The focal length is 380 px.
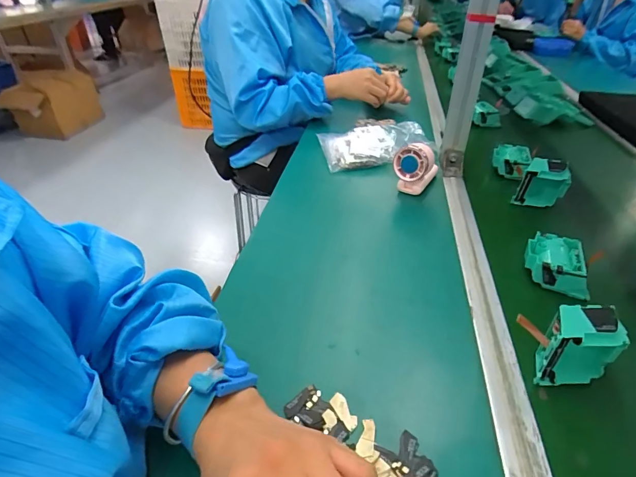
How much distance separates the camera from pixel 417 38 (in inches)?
68.87

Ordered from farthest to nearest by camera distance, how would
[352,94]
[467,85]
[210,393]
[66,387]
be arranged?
[352,94]
[467,85]
[210,393]
[66,387]

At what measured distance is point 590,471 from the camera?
0.997 feet

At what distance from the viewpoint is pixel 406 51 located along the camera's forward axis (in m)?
1.741

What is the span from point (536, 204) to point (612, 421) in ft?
1.282

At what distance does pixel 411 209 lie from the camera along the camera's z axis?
641 mm

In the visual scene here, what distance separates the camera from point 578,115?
940mm

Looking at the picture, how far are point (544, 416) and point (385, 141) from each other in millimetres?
563

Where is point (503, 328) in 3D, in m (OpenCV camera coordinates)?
(0.210, 0.102, 0.423)

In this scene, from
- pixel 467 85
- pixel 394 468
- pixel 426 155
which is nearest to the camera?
pixel 394 468

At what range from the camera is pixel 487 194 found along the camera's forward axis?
0.686 m

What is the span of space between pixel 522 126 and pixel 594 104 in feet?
1.067

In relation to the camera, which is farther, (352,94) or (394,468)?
(352,94)

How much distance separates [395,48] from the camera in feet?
5.847

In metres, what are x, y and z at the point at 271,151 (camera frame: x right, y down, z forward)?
(-0.125, -0.240, 1.069)

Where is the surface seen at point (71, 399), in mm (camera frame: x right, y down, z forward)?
(-124, 82, 203)

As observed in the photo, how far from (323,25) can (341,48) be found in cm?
15.9

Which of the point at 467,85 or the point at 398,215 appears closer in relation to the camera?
the point at 398,215

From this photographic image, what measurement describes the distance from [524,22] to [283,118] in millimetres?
2066

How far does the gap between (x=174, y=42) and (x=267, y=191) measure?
1.932 meters

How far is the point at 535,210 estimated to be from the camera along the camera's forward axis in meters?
0.641

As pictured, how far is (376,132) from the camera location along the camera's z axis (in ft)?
2.641

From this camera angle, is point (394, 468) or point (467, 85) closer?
point (394, 468)
